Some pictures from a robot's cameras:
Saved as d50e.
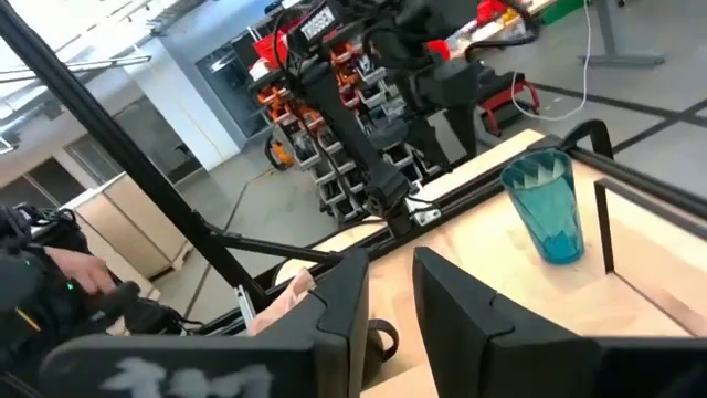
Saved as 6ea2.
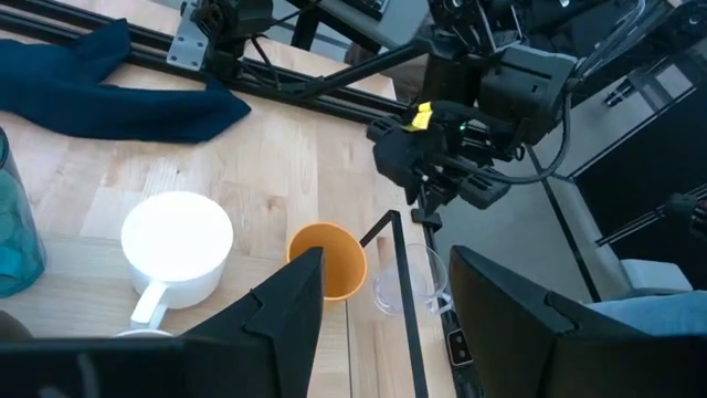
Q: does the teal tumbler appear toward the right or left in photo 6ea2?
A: Left
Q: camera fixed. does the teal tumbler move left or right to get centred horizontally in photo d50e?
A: Left
